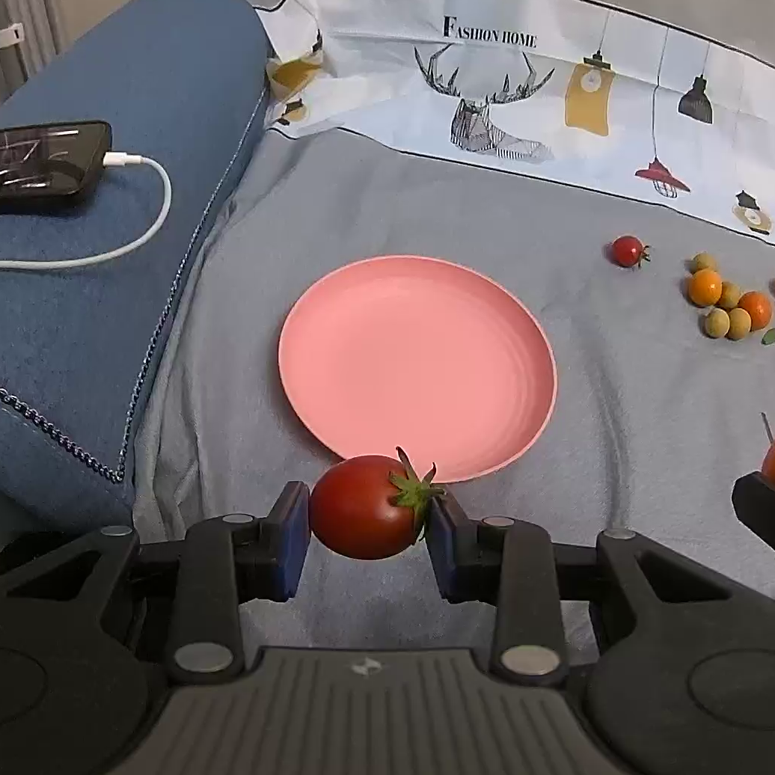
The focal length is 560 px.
Tap the red tomato at (x=370, y=500) on its right side, camera view. Does the red tomato at (x=370, y=500) end up closer or farther, relative to the pale yellow fruit at (x=740, y=322)?
farther
Sweeping your gaze from the left side of the picture, which of the red tomato at (x=370, y=500) or the pale yellow fruit at (x=740, y=322) would you notice later?
the pale yellow fruit
Would the pale yellow fruit at (x=740, y=322) need a longer hook than the red tomato at (x=370, y=500) to pull it in to the camera?
yes
